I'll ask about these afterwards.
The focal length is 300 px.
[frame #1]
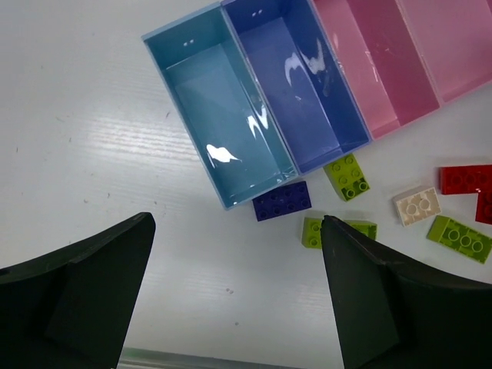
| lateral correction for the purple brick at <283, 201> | Right. |
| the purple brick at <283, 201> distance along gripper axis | 4.7 in. |
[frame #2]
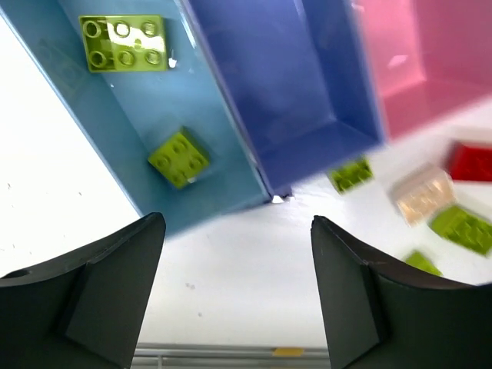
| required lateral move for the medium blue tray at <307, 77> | Right. |
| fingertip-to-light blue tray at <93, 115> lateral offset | Left: 3.1 in. |
